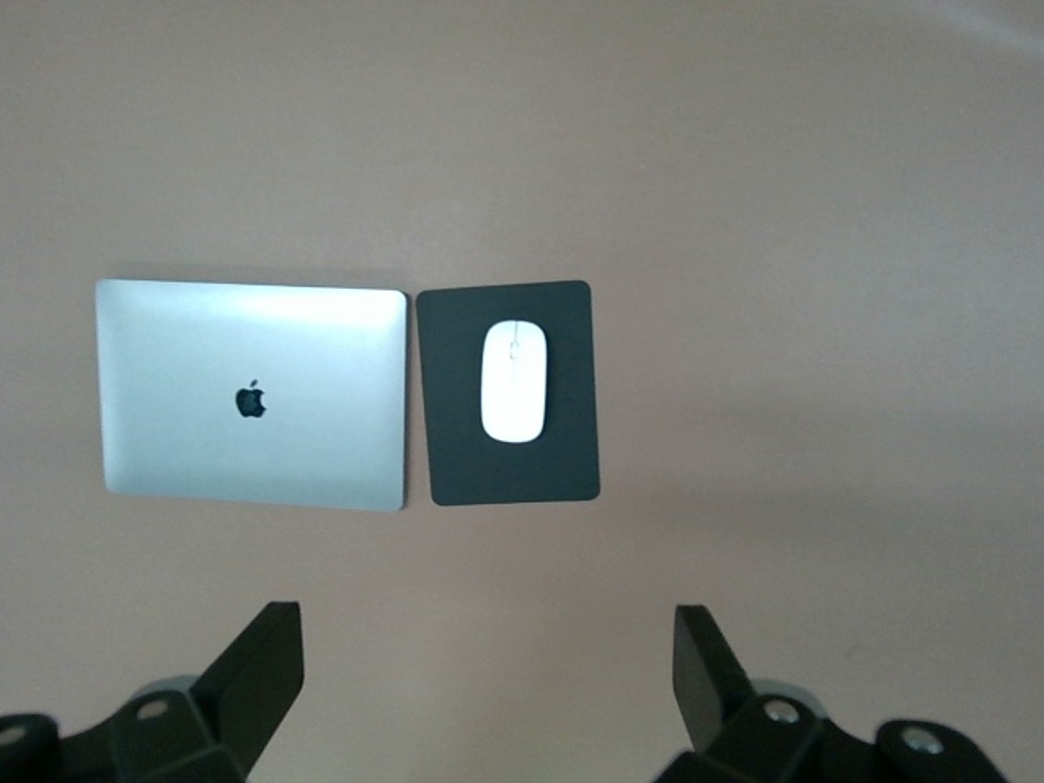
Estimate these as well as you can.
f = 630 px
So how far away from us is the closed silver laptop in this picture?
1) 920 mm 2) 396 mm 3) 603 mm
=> 3) 603 mm
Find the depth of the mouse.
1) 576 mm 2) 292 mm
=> 1) 576 mm
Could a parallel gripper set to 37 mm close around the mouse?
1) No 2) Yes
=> 1) No
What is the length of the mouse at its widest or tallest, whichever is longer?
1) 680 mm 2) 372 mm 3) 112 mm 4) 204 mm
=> 3) 112 mm
